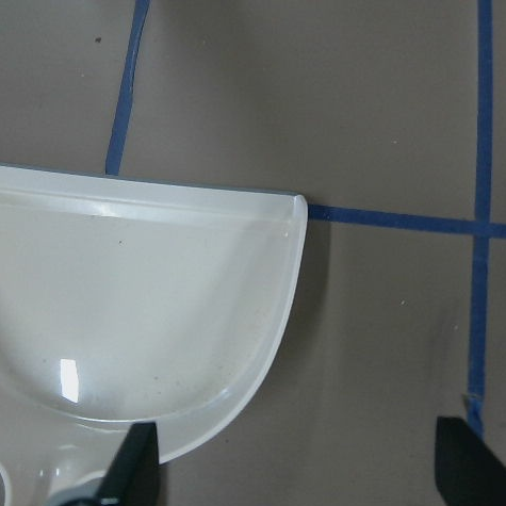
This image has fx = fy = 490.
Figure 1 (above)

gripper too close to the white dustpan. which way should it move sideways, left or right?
right
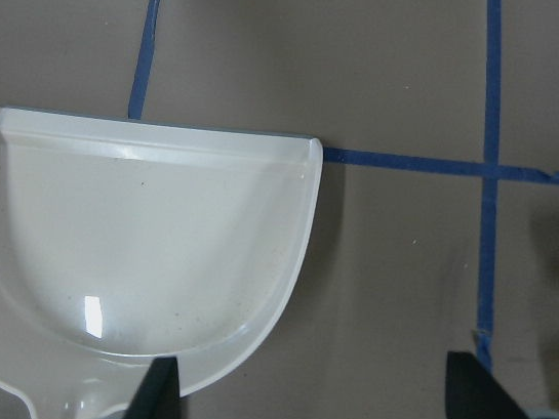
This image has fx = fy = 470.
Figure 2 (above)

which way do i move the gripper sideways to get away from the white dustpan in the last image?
right
